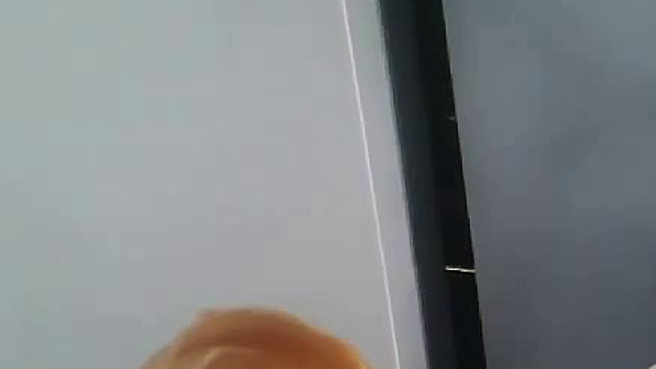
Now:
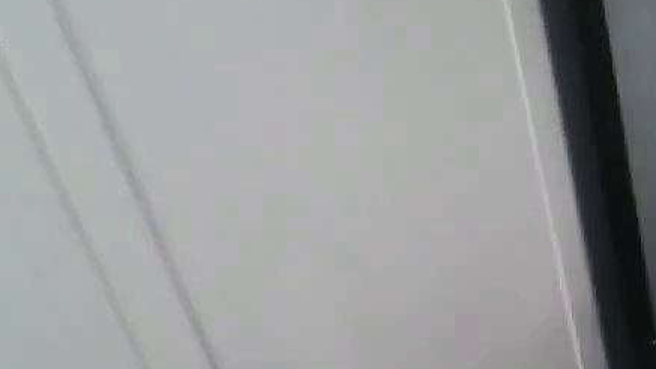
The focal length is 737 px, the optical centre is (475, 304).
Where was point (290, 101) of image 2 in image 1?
[84, 94]
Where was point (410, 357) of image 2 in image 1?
out of view
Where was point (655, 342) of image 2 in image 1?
out of view
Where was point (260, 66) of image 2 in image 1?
[50, 49]
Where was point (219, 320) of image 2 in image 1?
out of view
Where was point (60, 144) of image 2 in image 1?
out of view
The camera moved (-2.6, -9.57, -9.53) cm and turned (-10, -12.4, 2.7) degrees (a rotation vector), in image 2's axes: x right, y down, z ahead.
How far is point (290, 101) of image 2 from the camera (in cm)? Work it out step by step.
Same point in image 1: (84, 94)
Lens distortion: small
Corrected for the turn = (84, 94) rotated by (10, 12.4, -2.7) degrees = (241, -13)
Disparity in y = -13 - 101 = -114 px
Pixels from centre = -13 - 304 = -317 px
Depth = (focal length × move down - pixels from centre × move ahead) / disparity = (737 × (-9.57) - (-317) × (-9.53)) / (-114) = (-7053.09 - 3021.01) / (-114) = -10074.1 / (-114) = 88.4 cm
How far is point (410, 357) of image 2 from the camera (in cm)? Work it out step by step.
Same point in image 1: out of view, so can't triangulate
Estimated depth ≈ 104.8 cm
